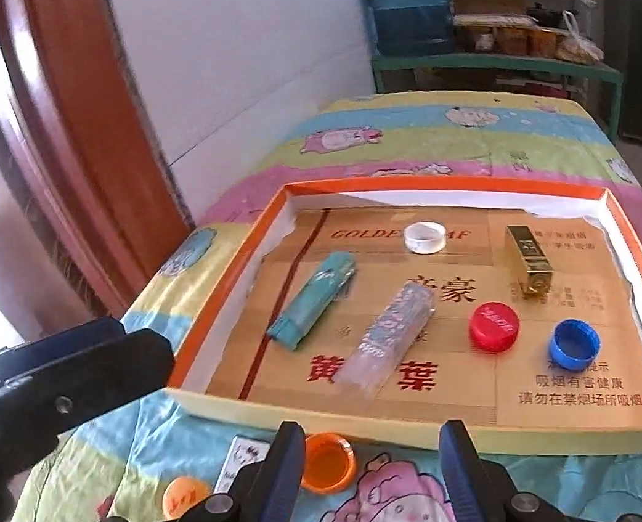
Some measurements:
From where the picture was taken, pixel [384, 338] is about 0.201 m away.
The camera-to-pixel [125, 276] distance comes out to 0.385 m.
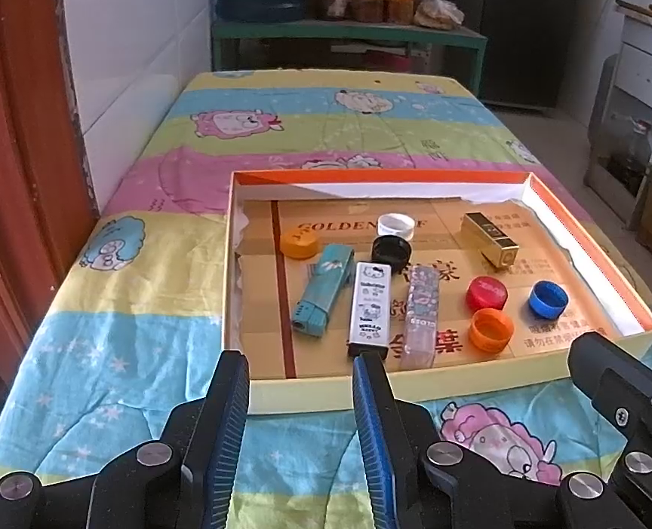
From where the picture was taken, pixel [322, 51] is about 1.902 m away.
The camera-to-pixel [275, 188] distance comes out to 0.412 m.
